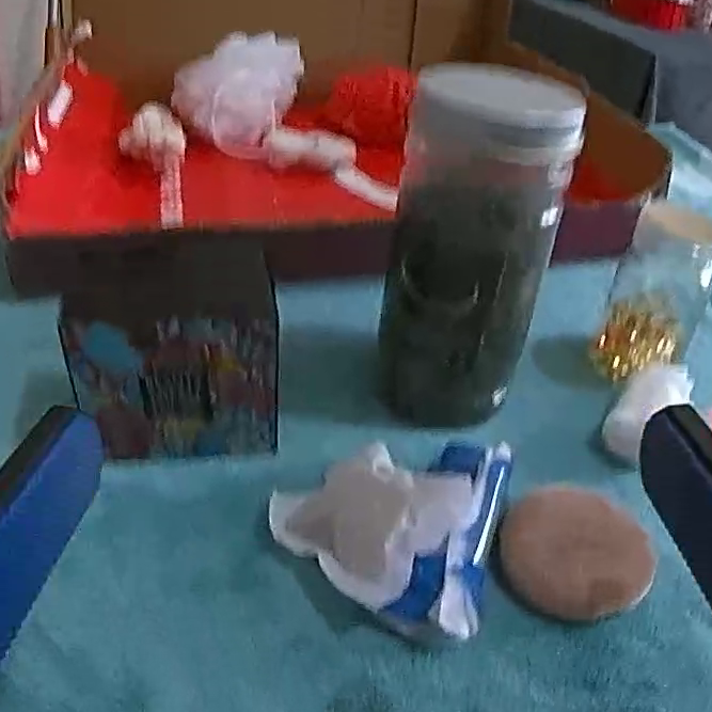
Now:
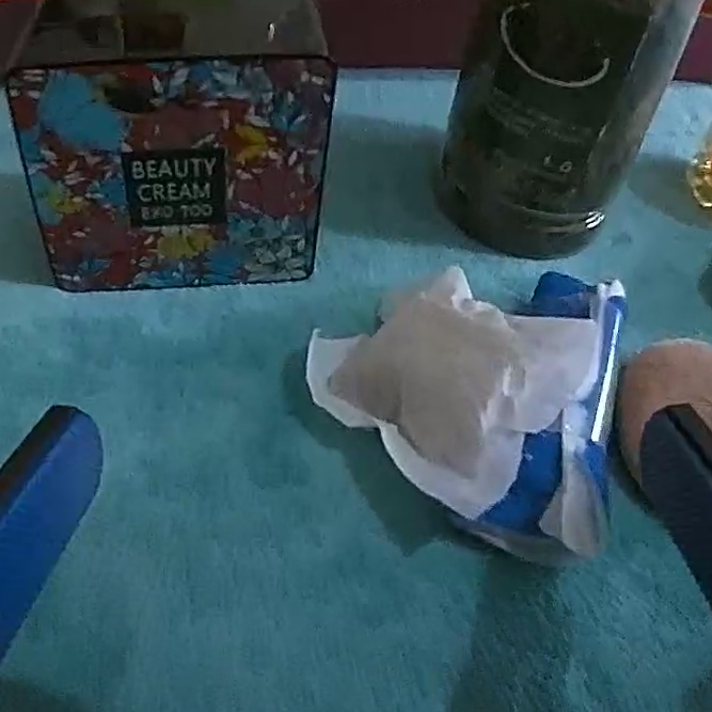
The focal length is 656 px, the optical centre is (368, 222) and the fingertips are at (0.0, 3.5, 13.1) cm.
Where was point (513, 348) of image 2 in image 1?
[410, 497]
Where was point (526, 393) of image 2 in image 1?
[418, 527]
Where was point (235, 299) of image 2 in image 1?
[221, 467]
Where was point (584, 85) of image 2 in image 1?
[465, 308]
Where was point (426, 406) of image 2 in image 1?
[351, 538]
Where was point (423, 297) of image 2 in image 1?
[353, 464]
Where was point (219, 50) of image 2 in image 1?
[199, 311]
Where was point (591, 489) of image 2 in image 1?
[465, 593]
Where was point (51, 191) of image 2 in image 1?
[90, 395]
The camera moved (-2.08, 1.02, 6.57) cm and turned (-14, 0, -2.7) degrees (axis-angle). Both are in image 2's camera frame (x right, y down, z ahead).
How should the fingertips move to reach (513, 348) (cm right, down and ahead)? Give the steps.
In image 1: (410, 497)
Lens distortion: noticeable, but triangulation still works here
Corrected for the turn = (410, 497) rotated by (14, 0, 2.7) degrees = (399, 324)
Parallax in x = 399 - 513 = -114 px
Pixels from centre = 399 - 368 = 31 px
Depth = (focal length * move right - pixels from centre * move ahead) / parallax = (656 * (-2.08) - 31 * 6.57) / (-114) = (-1364.48 - 203.67) / (-114) = -1568.15 / (-114) = 13.8 cm
Right of the camera = (x - centre x) * depth / focal length = (513 - 368) * 13.8 / 656 = 3.1 cm
Down from the camera = (y - centre y) * depth / focal length = (348 - 222) * 13.8 / 656 = 2.7 cm
From the fingertips = (right, down, depth) - fingertips = (3.1, 2.7, 13.8) - (0.0, 3.5, 13.1) = (3.1, -0.8, 0.7) cm
Between the fingers? maybe
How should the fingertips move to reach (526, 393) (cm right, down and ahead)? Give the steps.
In image 1: (418, 527)
Lens distortion: noticeable, but triangulation still works here
Corrected for the turn = (418, 527) rotated by (14, 0, 2.7) degrees = (404, 351)
Parallax in x = 404 - 526 = -122 px
Pixels from centre = 404 - 368 = 36 px
Depth = (focal length * move right - pixels from centre * move ahead) / parallax = (656 * (-2.08) - 36 * 6.57) / (-122) = (-1364.48 - 236.52) / (-122) = -1601 / (-122) = 13.1 cm
Right of the camera ~ 3.3 cm
Down from the camera ~ 3.6 cm
From the fingertips = (right, down, depth) - fingertips = (3.3, 3.6, 13.1) - (0.0, 3.5, 13.1) = (3.3, 0.1, 0.0) cm
Between the fingers? maybe
